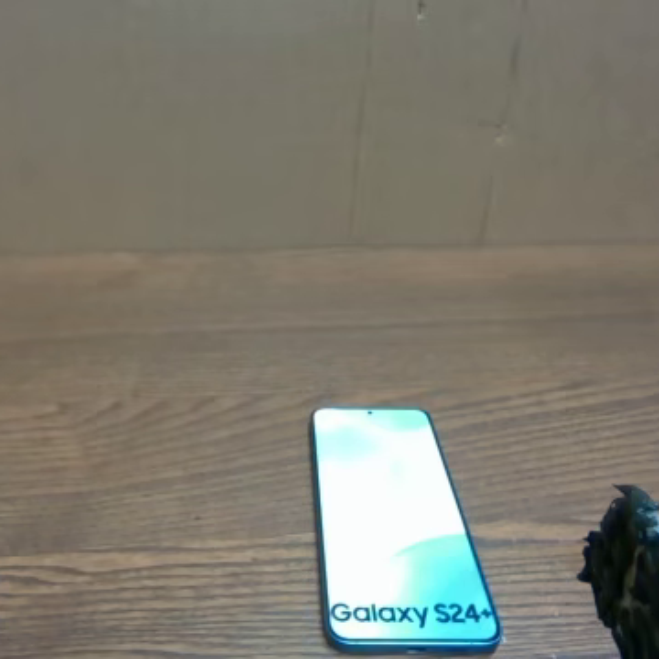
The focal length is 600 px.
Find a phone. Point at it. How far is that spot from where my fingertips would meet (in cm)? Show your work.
Where the fingertips would meet: pixel (268, 541), depth ≈ 9.5 cm
Phone: pixel (405, 588), depth ≈ 26.8 cm
Forward = object depth − fingertip depth = 26.8 − 9.5 = 17.3 cm
Right of the fingertips ≈ 6.0 cm
Down from the fingertips ≈ 8.3 cm
Distance = √(forward² + right² + down²) = √(17.3² + 6.0² + 8.3²) = 20.1 cm
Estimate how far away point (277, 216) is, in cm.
60.6
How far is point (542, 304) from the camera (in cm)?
52.6
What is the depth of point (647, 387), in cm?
42.1
